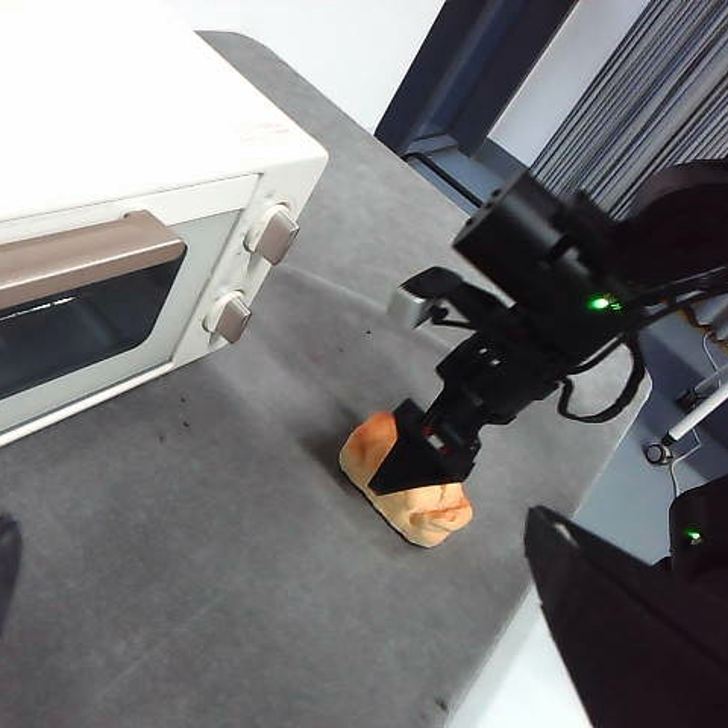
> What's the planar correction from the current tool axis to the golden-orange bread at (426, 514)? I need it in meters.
Right 0.107 meters, down 0.202 meters.
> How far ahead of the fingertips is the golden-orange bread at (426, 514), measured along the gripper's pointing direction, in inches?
12.6 inches.
